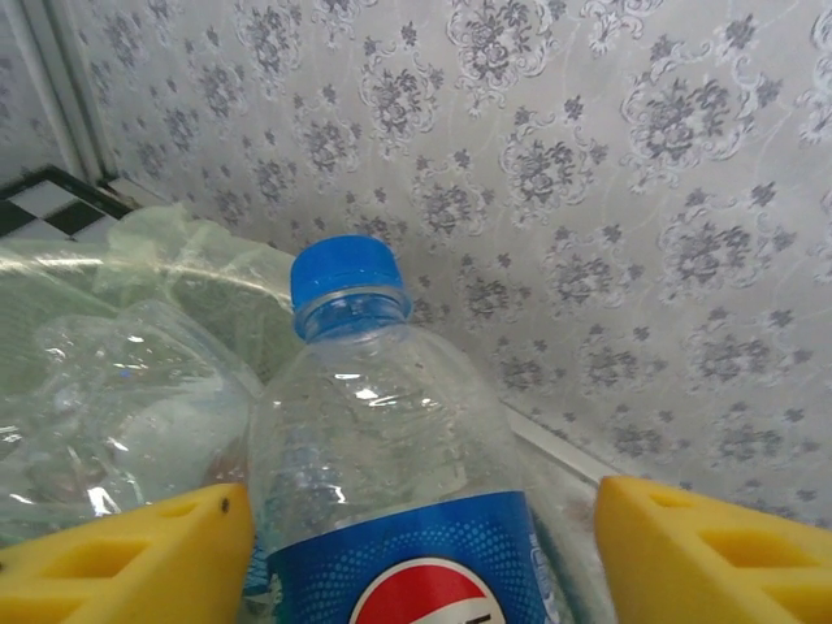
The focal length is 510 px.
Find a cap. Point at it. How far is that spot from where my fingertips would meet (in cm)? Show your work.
Where the fingertips would meet: at (423, 504), depth ≈ 9.3 cm
Cap: at (354, 260), depth ≈ 12.7 cm
Ahead = object depth - fingertip depth = 12.7 - 9.3 = 3.4 cm
Right of the fingertips ≈ -1.7 cm
Down from the fingertips ≈ -4.8 cm
Distance = √(ahead² + right² + down²) = √(3.4² + (-1.7)² + (-4.8)²) = 6.1 cm
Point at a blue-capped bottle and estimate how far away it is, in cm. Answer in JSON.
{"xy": [391, 512], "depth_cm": 8.8}
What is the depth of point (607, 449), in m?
0.475
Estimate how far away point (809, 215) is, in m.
0.275
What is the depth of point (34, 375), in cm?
17.1
